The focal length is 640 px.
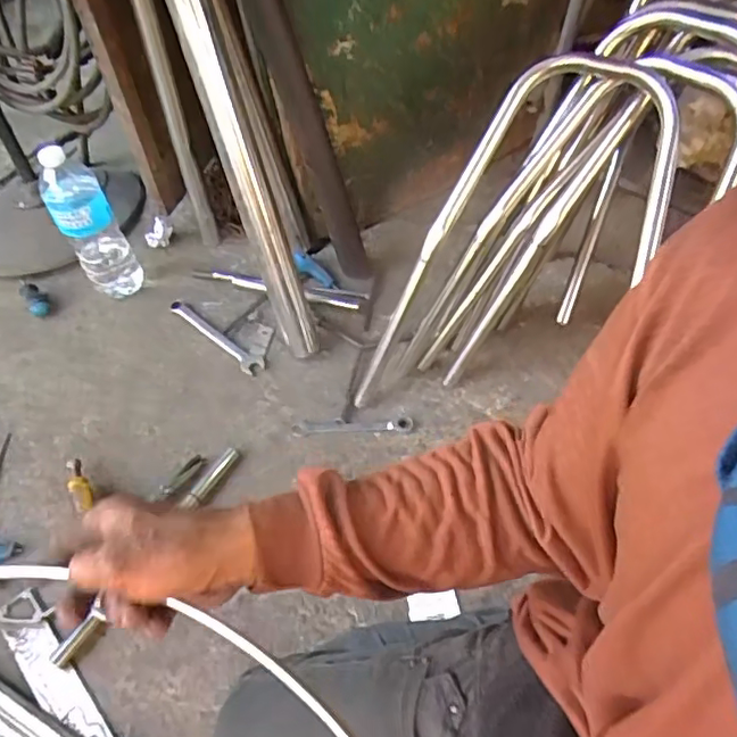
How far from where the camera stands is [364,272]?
114.2cm

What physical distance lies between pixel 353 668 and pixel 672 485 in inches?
15.64

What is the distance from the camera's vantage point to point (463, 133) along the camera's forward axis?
3.830 ft

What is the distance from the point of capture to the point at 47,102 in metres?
1.050

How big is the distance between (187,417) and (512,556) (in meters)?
0.611

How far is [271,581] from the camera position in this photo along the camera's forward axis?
1.252 feet

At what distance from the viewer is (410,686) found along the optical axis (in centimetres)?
51.4

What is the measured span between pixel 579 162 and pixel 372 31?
0.384m

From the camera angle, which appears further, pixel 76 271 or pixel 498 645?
pixel 76 271

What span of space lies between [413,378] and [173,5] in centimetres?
55.3

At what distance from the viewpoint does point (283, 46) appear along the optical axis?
832 mm

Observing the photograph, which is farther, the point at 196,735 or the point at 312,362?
the point at 312,362

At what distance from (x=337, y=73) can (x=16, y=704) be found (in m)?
0.899

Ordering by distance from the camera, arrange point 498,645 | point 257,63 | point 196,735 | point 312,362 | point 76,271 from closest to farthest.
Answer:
point 498,645
point 196,735
point 257,63
point 312,362
point 76,271

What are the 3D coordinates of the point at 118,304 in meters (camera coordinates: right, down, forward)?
(-0.402, -0.103, 1.033)

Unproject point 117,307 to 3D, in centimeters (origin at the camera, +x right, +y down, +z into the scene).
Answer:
(-40.2, -9.8, 102.9)

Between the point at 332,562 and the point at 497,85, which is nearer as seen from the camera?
the point at 332,562

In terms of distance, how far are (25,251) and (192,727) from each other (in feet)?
2.654

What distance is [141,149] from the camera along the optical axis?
965mm

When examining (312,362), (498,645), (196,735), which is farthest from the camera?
(312,362)

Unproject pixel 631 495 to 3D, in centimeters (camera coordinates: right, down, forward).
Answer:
(11.0, 5.3, 26.8)

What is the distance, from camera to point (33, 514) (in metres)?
0.825

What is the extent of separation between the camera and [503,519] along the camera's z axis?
0.399 meters
